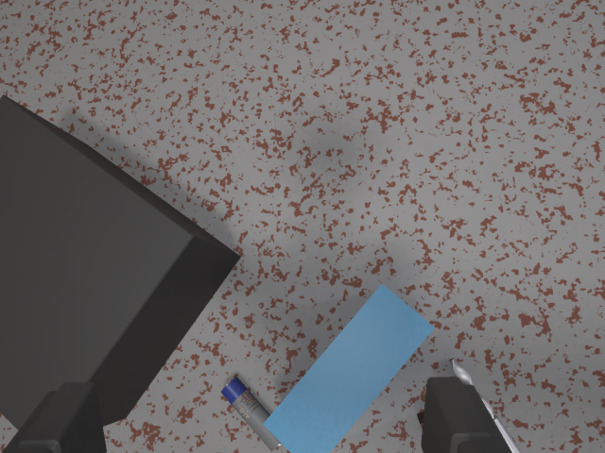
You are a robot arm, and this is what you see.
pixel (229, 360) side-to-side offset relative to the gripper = Left 4 centimeters
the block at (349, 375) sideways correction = Right 4 centimeters
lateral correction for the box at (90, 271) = Left 10 centimeters
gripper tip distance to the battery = 20 centimeters
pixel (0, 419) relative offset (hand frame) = Left 21 centimeters, down 16 centimeters, forward 19 centimeters
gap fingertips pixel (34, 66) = 40 centimeters
